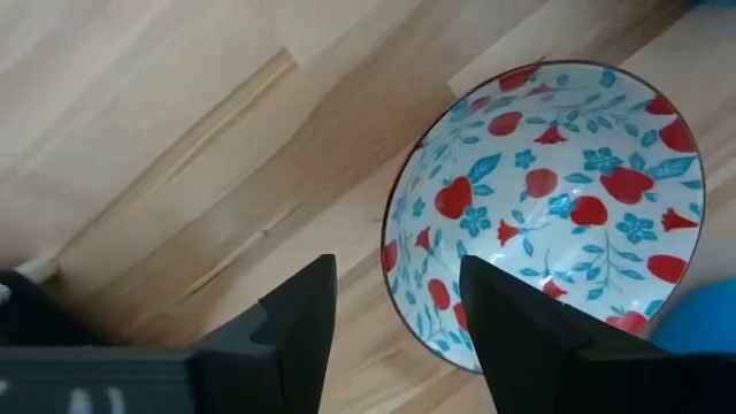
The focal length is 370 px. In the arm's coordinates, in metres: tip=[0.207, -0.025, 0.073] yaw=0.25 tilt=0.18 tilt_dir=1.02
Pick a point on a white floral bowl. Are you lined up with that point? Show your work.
White floral bowl: at (552, 207)
Where the gripper would land: (372, 218)
Error right in the image ≈ 0.085 m
Error up in the image ≈ 0.005 m
Image right, in the arm's axes = (cos(yaw), sin(yaw)) = (cos(0.25), sin(0.25)) = (0.969, 0.247)
Image up, in the arm's axes = (-sin(yaw), cos(yaw)) = (-0.247, 0.969)
Move = error right × image right + error up × image up = 0.085 × (0.969, 0.247) + 0.005 × (-0.247, 0.969) = (0.081, 0.026) m
Target = tip + move = (0.207, -0.025) + (0.081, 0.026) = (0.288, 0.001) m
Distance to move = √(0.081² + 0.026²) = 0.085 m
Lined up (within 0.02 m)? 0.085 ≥ 0.02, so no
